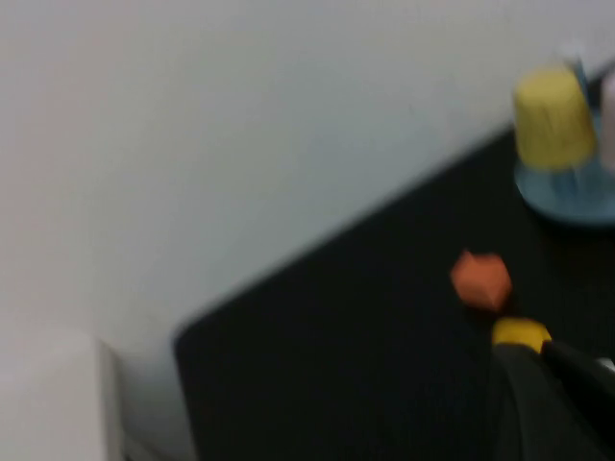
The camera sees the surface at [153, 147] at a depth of 26 in.
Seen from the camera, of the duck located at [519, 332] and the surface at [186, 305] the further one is the surface at [186, 305].
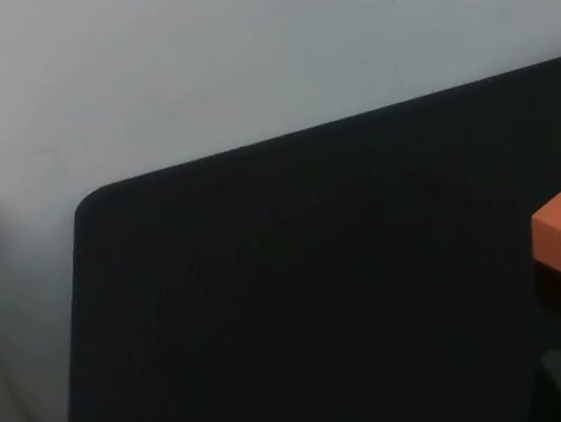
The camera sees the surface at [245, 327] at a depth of 23 in.
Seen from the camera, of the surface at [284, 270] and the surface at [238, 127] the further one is the surface at [238, 127].
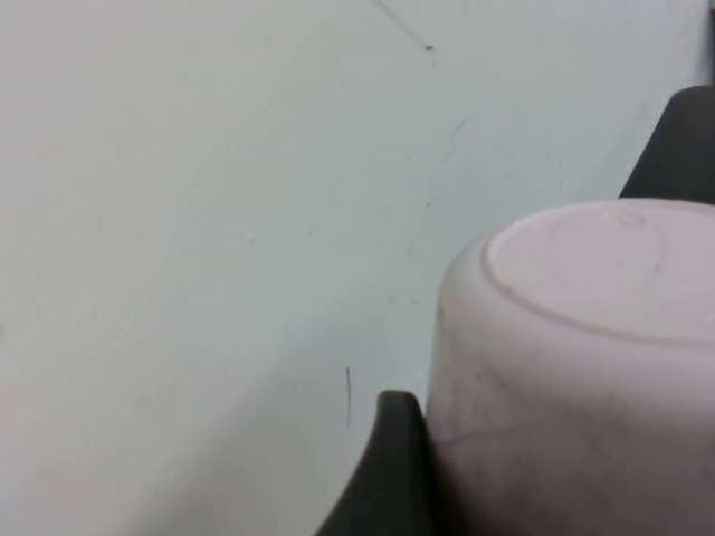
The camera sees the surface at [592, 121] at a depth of 20 in.
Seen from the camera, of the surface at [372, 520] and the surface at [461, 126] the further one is the surface at [461, 126].
